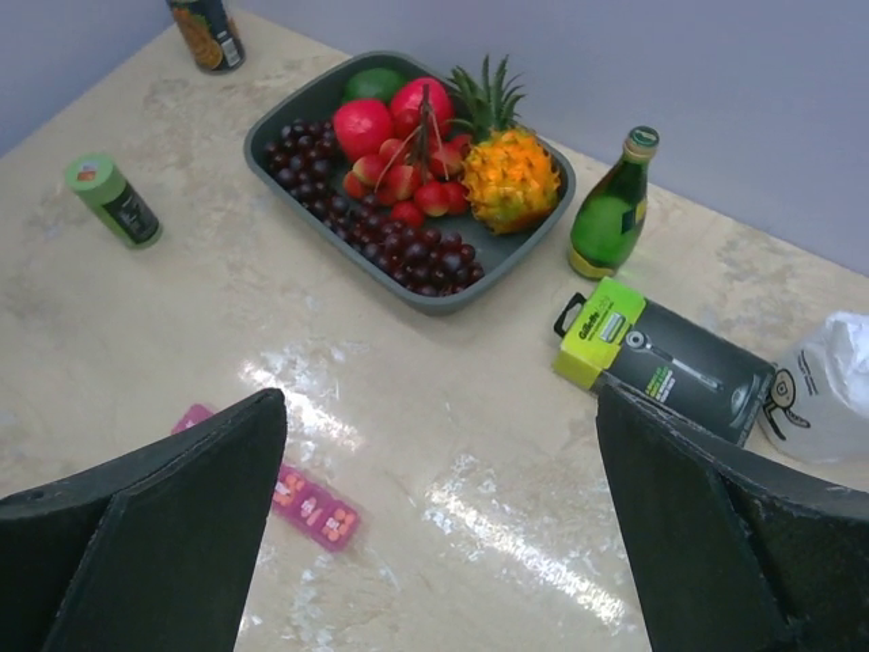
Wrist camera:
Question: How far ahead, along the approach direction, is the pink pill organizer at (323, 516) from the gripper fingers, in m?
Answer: ~0.097 m

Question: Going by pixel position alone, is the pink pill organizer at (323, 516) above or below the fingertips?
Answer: Below

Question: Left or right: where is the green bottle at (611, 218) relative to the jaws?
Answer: Right

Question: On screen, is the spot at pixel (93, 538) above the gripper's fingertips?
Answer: No

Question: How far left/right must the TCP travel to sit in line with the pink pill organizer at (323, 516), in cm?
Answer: Left 10.7 cm

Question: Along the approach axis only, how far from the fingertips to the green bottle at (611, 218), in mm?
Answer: ~333 mm

